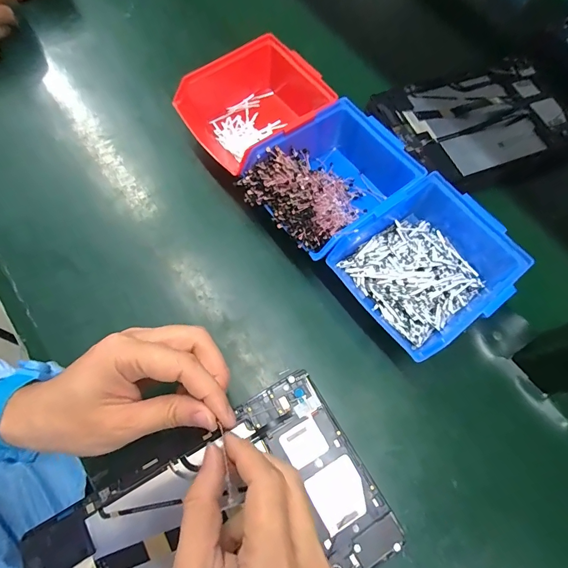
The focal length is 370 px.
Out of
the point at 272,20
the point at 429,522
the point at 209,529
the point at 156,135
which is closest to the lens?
the point at 209,529

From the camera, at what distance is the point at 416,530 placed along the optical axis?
29.6cm

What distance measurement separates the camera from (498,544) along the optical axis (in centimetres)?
30.2

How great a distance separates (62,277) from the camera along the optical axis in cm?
35.3

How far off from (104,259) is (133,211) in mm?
62

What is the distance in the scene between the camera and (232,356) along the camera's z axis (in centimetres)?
34.0

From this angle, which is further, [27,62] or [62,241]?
[27,62]

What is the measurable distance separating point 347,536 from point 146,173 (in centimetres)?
39.3

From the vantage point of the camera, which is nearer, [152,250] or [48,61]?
[152,250]

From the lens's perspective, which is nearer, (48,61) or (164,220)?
(164,220)

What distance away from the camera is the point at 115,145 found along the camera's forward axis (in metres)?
0.421

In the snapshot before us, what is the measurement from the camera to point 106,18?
0.492m

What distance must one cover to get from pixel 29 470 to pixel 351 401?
34.6 cm

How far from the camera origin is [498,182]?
448 millimetres

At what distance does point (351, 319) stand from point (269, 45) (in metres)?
0.309

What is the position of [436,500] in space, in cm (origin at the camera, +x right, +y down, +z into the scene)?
(12.6, 17.9, 30.7)

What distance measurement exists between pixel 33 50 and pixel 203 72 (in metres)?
0.259

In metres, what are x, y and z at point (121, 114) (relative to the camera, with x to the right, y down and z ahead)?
(-0.191, -0.199, 0.437)

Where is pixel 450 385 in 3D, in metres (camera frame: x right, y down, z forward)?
(0.154, 0.094, 0.344)

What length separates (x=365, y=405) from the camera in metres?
0.331

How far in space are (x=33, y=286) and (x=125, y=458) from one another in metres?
0.182

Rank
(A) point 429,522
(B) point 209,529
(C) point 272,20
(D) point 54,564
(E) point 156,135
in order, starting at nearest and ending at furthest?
(B) point 209,529
(D) point 54,564
(A) point 429,522
(E) point 156,135
(C) point 272,20

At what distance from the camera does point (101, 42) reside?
0.485 metres
